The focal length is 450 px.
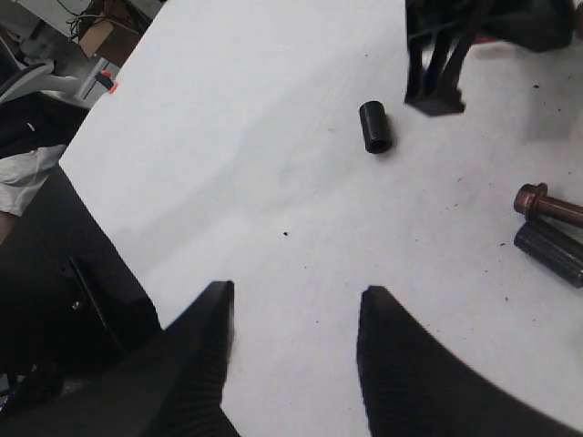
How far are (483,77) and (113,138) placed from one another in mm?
450

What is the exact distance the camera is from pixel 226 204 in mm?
381

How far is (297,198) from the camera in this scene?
0.33 m

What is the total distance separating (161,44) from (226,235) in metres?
0.34

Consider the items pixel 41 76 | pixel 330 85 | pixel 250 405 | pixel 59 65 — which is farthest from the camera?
pixel 59 65

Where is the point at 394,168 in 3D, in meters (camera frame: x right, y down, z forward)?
(0.065, -0.019, 0.291)

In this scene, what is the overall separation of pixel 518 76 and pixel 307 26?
0.683ft

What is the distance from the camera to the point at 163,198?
1.452 ft

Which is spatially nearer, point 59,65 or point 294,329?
point 294,329

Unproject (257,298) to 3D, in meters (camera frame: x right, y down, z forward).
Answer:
(-0.028, 0.071, 0.319)

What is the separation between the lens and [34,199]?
64.5 centimetres

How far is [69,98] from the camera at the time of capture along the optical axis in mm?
1448

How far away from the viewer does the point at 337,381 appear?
0.26 m

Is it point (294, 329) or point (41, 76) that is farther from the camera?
point (41, 76)

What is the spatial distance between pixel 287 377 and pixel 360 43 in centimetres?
25.6

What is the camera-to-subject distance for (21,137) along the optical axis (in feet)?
4.39

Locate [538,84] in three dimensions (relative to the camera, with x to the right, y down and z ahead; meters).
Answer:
(0.138, -0.065, 0.255)

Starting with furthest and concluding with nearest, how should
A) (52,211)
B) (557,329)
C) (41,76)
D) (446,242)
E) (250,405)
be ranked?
(41,76) → (52,211) → (250,405) → (446,242) → (557,329)

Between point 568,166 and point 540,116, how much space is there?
3.4 cm

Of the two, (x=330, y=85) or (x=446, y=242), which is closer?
(x=446, y=242)

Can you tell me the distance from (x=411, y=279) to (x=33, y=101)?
142.6 cm

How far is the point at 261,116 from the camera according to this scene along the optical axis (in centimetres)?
39.9

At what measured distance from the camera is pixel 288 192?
0.34 meters
